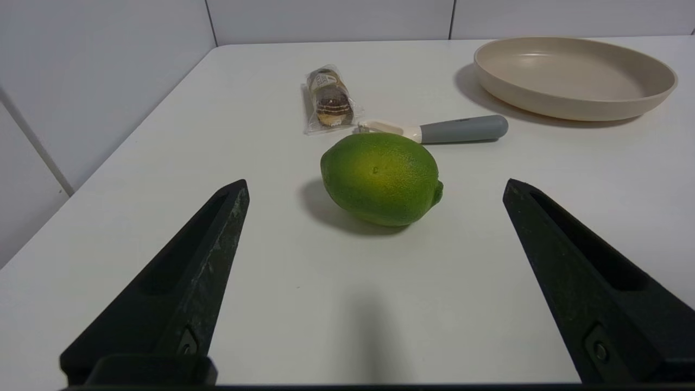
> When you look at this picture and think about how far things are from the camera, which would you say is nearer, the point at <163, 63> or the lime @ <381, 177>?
the lime @ <381, 177>
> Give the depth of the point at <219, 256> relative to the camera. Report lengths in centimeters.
9 cm
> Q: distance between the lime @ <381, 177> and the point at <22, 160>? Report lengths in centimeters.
27 cm
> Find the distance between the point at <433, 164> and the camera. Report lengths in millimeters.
229 mm
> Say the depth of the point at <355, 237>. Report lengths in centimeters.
25 cm
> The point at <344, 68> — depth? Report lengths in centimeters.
50 cm
